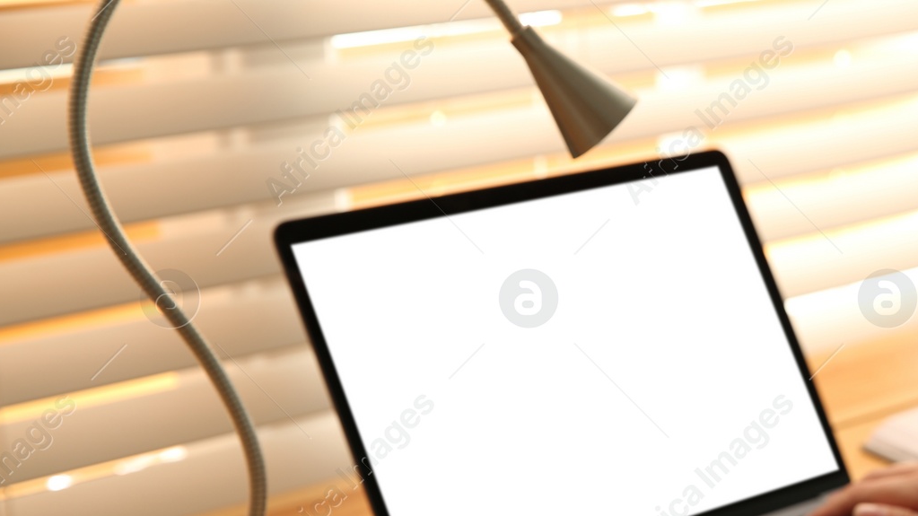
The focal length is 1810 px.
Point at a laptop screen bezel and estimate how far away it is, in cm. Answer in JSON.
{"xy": [504, 198], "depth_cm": 84.3}
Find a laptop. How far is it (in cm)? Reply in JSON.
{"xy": [613, 454], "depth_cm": 83.4}
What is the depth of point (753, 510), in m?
0.865
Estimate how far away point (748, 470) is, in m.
0.871
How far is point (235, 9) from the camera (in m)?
0.934
